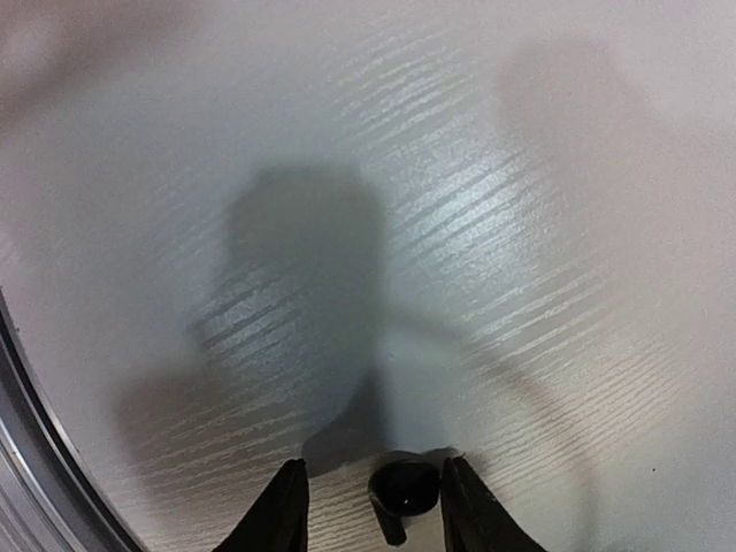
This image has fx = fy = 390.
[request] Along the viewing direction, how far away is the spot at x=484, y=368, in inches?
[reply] 3.6 inches
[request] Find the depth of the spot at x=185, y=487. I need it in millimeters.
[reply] 100 millimeters
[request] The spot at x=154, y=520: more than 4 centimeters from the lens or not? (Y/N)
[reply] Y
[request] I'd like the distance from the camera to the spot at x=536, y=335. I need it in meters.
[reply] 0.090 meters
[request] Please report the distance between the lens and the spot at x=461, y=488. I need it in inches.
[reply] 3.0 inches
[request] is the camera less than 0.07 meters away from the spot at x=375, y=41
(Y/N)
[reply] N
